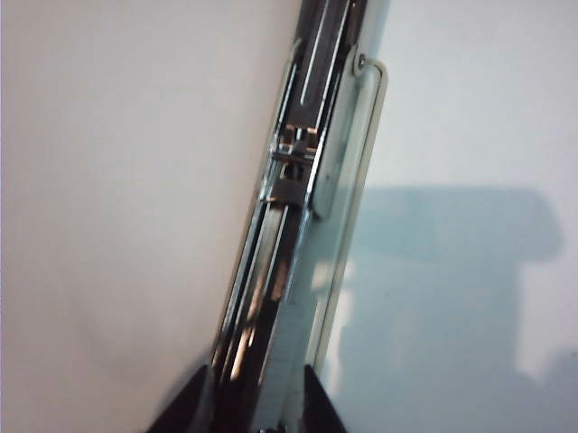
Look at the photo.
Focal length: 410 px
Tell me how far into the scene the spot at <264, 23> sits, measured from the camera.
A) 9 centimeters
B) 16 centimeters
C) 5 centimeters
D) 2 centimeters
B
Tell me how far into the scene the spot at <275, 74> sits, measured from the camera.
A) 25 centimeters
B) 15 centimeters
B
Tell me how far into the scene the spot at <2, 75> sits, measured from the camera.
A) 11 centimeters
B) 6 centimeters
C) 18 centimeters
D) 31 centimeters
C
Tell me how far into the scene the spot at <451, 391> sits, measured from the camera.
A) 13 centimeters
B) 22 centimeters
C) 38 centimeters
A
